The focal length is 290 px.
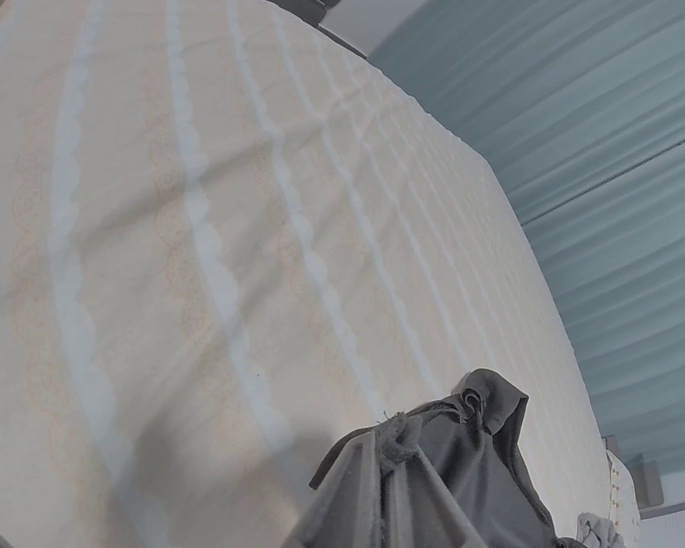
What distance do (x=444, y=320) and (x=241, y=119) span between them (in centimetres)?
27.4

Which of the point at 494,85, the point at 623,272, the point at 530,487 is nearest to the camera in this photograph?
the point at 530,487

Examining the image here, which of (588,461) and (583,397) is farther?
(583,397)

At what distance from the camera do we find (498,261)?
563 millimetres

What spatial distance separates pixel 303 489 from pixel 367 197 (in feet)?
0.852

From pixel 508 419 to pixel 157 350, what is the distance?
11.61 inches

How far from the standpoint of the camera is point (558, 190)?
46.36 inches

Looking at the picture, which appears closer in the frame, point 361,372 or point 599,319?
point 361,372

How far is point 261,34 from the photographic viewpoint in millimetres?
297

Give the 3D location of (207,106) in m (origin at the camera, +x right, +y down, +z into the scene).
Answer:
(-0.106, -0.128, 0.201)

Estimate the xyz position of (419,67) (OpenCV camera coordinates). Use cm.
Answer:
(45.9, -134.2, 162.2)

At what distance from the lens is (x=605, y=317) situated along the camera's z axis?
3.505 feet

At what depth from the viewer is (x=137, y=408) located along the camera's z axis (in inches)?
4.22

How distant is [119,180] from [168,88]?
94 millimetres

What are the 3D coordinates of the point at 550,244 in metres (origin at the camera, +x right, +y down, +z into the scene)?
(1.027, -0.158, 1.234)

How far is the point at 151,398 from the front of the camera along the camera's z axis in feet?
0.371

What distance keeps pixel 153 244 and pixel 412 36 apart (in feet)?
7.319

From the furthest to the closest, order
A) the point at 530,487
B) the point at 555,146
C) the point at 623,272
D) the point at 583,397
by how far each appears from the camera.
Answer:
the point at 555,146 → the point at 623,272 → the point at 583,397 → the point at 530,487

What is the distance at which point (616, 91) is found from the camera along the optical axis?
0.899 m

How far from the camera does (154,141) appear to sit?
162 mm

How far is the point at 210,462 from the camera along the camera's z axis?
115 millimetres

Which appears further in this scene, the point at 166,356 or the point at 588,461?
the point at 588,461

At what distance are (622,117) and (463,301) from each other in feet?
4.917
